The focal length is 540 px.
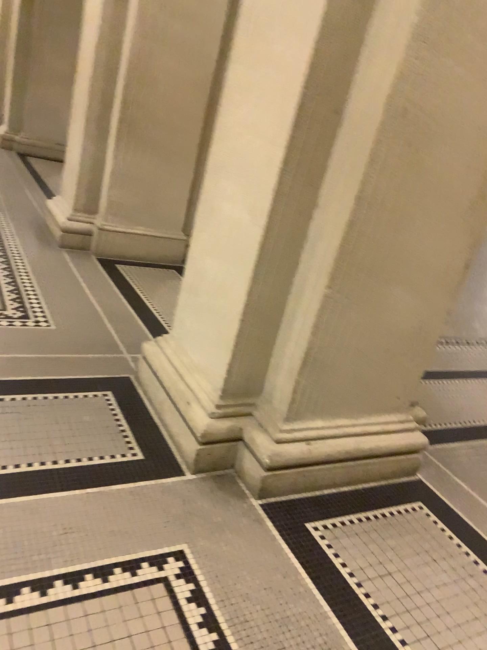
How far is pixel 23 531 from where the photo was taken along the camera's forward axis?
1.55 meters

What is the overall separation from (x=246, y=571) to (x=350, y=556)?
0.38 m

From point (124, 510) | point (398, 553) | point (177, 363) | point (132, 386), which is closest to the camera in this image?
point (124, 510)

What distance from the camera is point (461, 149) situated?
1.84 metres

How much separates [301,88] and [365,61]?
21cm

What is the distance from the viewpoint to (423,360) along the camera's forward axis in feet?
7.18

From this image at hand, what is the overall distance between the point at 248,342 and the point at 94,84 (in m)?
2.76

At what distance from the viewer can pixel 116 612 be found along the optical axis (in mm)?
1382

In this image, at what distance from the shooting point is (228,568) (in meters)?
1.61

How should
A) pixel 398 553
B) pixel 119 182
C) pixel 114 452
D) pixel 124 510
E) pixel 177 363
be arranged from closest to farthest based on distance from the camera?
pixel 124 510 < pixel 398 553 < pixel 114 452 < pixel 177 363 < pixel 119 182

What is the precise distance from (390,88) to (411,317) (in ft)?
2.76

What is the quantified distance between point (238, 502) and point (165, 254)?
2725mm

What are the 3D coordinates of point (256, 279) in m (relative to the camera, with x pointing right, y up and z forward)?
(0.05, 0.13, 1.87)

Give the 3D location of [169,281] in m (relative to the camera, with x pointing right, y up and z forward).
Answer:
(-0.53, 0.26, 3.95)

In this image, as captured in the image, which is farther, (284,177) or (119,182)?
(119,182)

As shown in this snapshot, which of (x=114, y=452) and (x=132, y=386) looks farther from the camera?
(x=132, y=386)

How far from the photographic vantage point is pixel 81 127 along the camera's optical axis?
155 inches

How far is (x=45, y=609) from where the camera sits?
134 cm

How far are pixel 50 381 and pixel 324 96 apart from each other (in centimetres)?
158

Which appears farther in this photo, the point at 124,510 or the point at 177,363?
the point at 177,363

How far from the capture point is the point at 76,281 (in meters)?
3.49

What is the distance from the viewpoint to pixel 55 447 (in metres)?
1.93

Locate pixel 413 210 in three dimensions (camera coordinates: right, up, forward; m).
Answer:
(0.58, 0.36, 1.84)
